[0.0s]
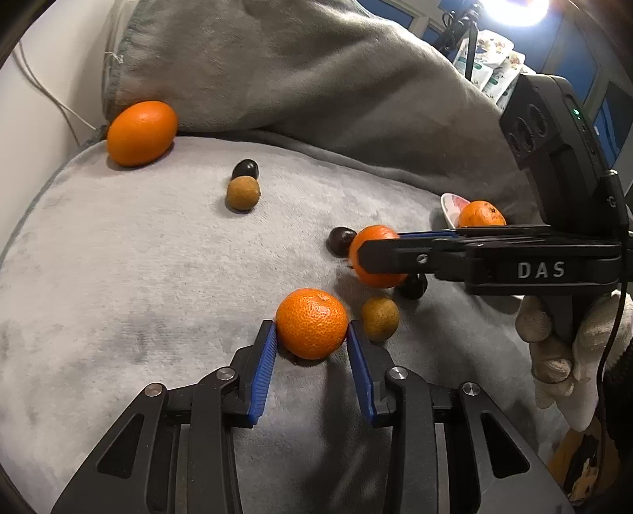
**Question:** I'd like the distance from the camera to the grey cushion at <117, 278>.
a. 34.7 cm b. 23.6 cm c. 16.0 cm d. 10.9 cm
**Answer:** d

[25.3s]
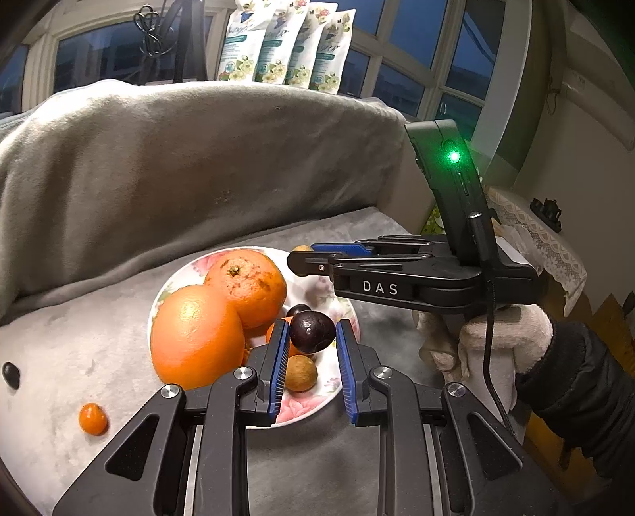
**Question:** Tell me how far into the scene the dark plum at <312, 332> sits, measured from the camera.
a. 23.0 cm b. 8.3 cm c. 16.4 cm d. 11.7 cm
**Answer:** d

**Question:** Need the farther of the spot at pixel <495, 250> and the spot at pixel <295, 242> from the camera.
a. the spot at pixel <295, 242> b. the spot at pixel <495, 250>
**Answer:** a

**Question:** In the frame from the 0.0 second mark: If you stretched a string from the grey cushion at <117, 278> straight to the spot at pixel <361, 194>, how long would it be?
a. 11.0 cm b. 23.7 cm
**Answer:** b

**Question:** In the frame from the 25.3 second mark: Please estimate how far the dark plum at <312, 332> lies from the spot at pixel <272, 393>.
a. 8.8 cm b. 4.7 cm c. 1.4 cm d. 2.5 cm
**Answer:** b

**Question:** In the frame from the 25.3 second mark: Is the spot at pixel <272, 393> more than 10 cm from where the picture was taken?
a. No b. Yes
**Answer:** a

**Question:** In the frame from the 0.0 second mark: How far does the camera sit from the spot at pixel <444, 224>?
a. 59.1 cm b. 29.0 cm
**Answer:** b

